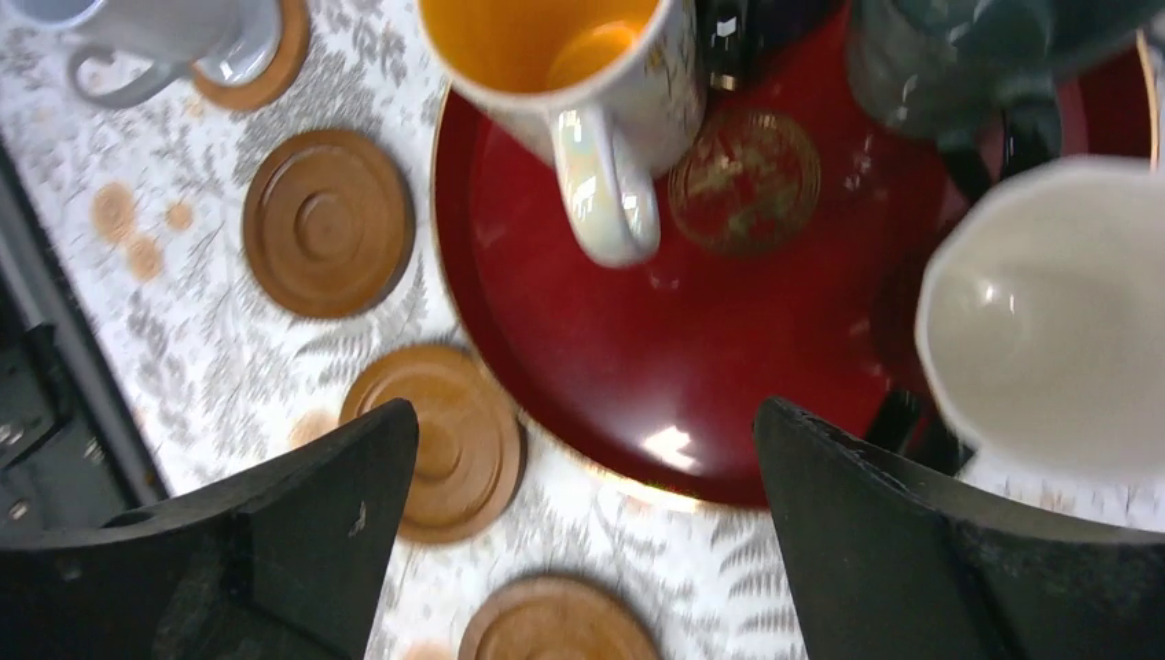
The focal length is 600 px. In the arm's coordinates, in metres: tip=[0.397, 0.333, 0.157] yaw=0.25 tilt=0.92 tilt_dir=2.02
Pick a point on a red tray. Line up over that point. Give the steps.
Red tray: pixel (640, 354)
Spot straight below the gripper: (664, 379)
Gap right in the image ≈ -0.012 m
Gap up in the image ≈ 0.013 m
Image right, in the arm's axes = (cos(yaw), sin(yaw)) = (cos(0.25), sin(0.25)) = (0.969, 0.247)
Image up, in the arm's axes = (-sin(yaw), cos(yaw)) = (-0.247, 0.969)
Move = gap right × image right + gap up × image up = -0.012 × (0.969, 0.247) + 0.013 × (-0.247, 0.969) = (-0.015, 0.010) m
Target = tip + move = (0.397, 0.333) + (-0.015, 0.010) = (0.382, 0.343) m
Distance to move = √((-0.015)² + 0.010²) = 0.018 m
Lined up before moving (within 0.02 m)? 0.018 < 0.02, so yes
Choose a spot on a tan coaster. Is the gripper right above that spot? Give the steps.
Tan coaster: pixel (471, 453)
Spot straight below the gripper: (664, 379)
Gap right in the image ≈ -0.101 m
Gap up in the image ≈ -0.039 m
Image right, in the arm's axes = (cos(yaw), sin(yaw)) = (cos(0.25), sin(0.25)) = (0.969, 0.247)
Image up, in the arm's axes = (-sin(yaw), cos(yaw)) = (-0.247, 0.969)
Move = gap right × image right + gap up × image up = -0.101 × (0.969, 0.247) + (-0.039) × (-0.247, 0.969) = (-0.088, -0.063) m
Target = tip + move = (0.397, 0.333) + (-0.088, -0.063) = (0.309, 0.270) m
Distance to move = √((-0.088)² + (-0.063)²) = 0.108 m
Lined up (within 0.02 m)? 0.108 ≥ 0.02, so no
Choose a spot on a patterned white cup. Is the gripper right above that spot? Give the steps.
Patterned white cup: pixel (609, 129)
Spot straight below the gripper: (664, 379)
Gap right in the image ≈ -0.002 m
Gap up in the image ≈ 0.085 m
Image right, in the arm's axes = (cos(yaw), sin(yaw)) = (cos(0.25), sin(0.25)) = (0.969, 0.247)
Image up, in the arm's axes = (-sin(yaw), cos(yaw)) = (-0.247, 0.969)
Move = gap right × image right + gap up × image up = -0.002 × (0.969, 0.247) + 0.085 × (-0.247, 0.969) = (-0.023, 0.082) m
Target = tip + move = (0.397, 0.333) + (-0.023, 0.082) = (0.374, 0.415) m
Distance to move = √((-0.023)² + 0.082²) = 0.085 m
Lined up (within 0.02 m)? 0.085 ≥ 0.02, so no
